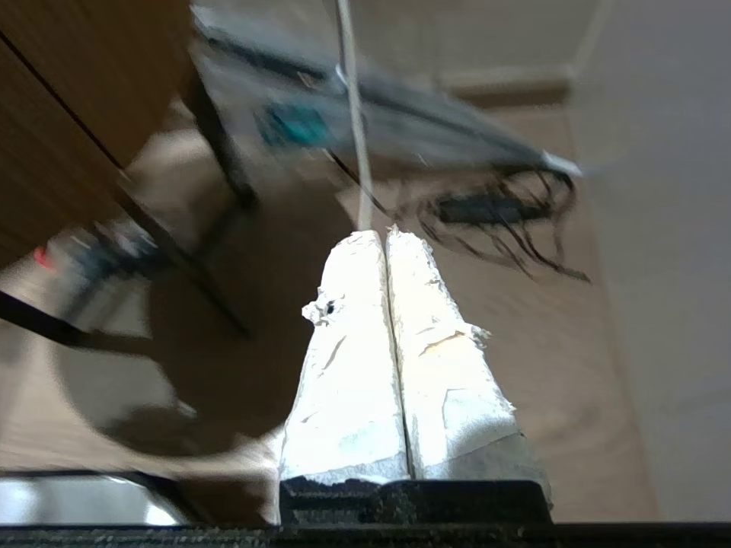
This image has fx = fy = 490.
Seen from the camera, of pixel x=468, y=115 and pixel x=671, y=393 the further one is pixel x=468, y=115.
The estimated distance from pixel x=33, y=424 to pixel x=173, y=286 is 28.0 cm.
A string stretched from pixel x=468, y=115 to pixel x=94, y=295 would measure 63.3 cm.
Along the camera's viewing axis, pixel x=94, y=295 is 73.4 cm out.
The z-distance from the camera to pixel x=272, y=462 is 65.0 cm.
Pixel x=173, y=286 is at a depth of 73.7 cm.
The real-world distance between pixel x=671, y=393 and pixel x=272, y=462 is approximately 48.9 cm.
